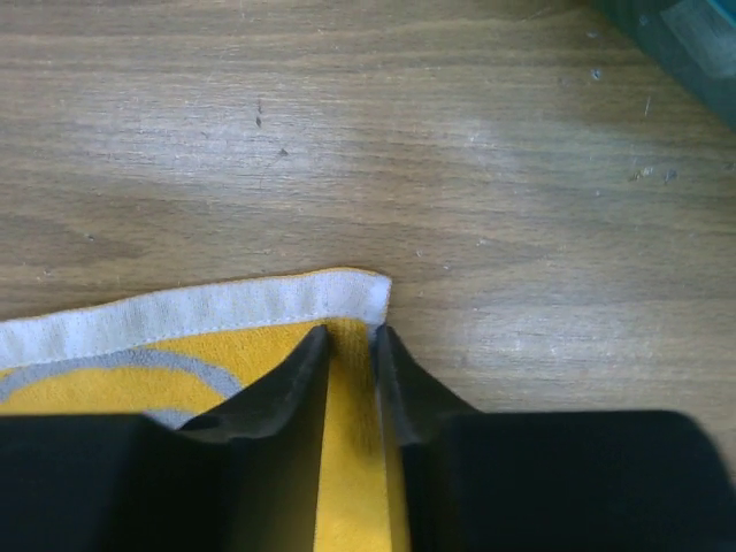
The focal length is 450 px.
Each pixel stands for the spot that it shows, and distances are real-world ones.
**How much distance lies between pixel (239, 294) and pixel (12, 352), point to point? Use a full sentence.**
The distance from pixel (239, 294) to pixel (12, 352) is 8.5 cm.

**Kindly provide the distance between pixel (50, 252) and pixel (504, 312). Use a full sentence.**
As the crow flies, pixel (50, 252) to pixel (504, 312) is 15.5 cm.

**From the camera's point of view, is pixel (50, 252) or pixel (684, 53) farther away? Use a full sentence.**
Checking pixel (684, 53) against pixel (50, 252), the farther from the camera turns out to be pixel (50, 252).

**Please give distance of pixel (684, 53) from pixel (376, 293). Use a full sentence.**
The 3D distance between pixel (684, 53) and pixel (376, 293) comes to 11.0 cm.

